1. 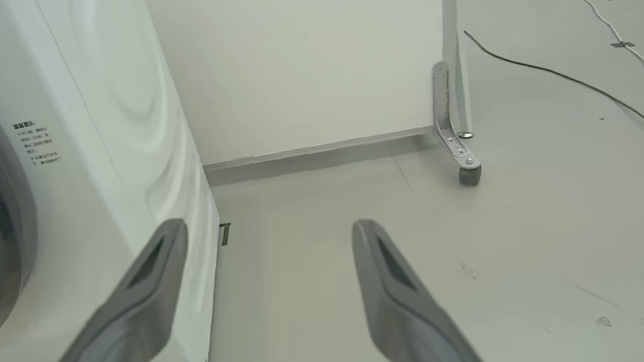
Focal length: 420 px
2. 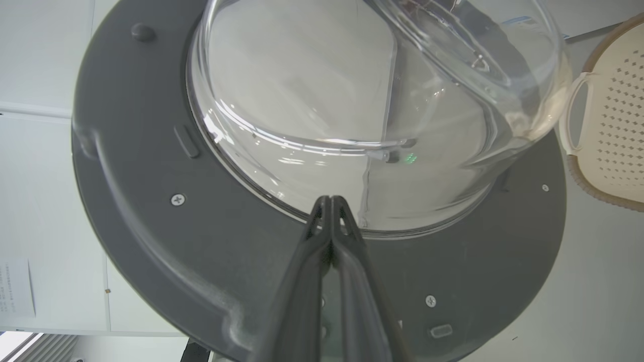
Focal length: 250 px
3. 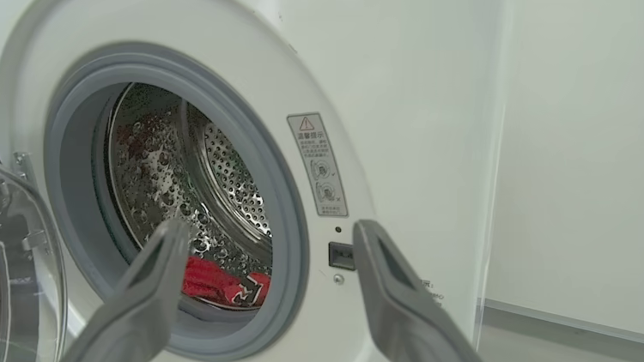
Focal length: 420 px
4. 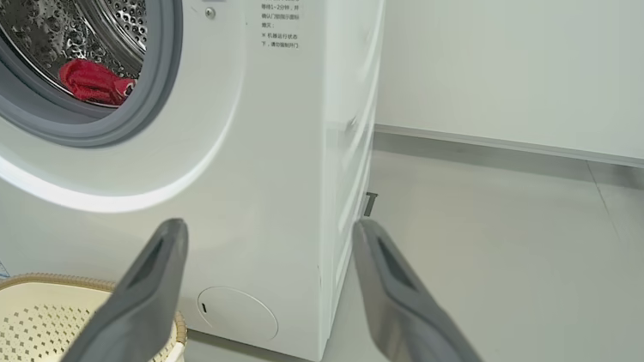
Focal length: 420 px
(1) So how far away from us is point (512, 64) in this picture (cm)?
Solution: 83.8 cm
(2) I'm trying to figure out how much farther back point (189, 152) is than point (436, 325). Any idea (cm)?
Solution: 32.0 cm
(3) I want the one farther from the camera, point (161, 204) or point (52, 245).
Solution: point (52, 245)
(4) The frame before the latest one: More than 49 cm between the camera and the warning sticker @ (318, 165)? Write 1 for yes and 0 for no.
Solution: 0
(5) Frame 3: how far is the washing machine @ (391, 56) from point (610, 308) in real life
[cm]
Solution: 79.2 cm
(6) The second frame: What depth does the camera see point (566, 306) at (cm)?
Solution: 41.5 cm
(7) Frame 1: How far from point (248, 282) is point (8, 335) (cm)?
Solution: 40.5 cm
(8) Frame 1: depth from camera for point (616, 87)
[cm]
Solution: 125.3 cm
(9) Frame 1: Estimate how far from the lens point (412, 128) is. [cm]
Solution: 105.8 cm
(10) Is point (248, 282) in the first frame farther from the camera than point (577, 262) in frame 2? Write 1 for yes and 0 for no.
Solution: 1
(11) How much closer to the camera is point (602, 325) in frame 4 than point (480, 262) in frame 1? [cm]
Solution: 13.0 cm
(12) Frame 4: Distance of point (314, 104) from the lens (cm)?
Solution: 32.9 cm
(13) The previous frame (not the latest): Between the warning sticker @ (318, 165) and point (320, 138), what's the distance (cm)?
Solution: 1.9 cm
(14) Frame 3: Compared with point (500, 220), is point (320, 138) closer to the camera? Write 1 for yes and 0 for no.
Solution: 1
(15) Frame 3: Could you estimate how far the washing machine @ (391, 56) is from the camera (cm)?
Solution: 24.2 cm
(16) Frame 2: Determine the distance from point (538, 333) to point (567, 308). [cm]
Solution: 7.2 cm
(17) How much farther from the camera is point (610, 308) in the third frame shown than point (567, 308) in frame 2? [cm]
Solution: 40.1 cm
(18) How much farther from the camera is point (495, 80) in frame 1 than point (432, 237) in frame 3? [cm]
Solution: 113.8 cm
